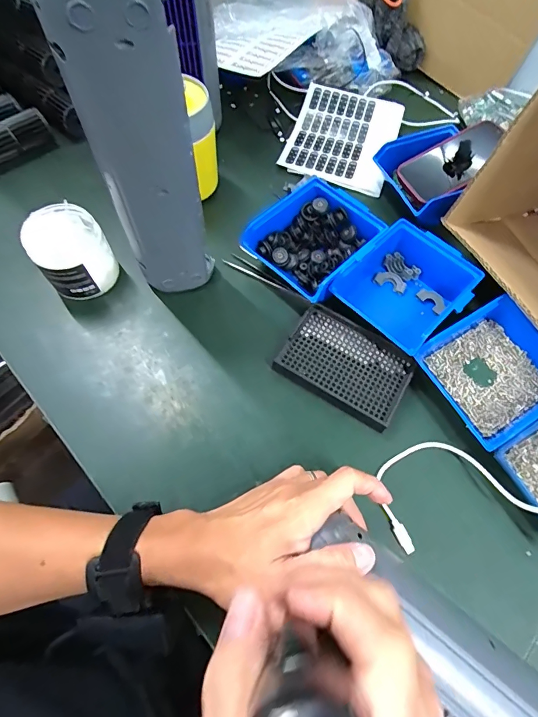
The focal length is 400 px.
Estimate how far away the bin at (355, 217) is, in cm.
48.8
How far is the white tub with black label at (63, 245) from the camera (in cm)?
45.4
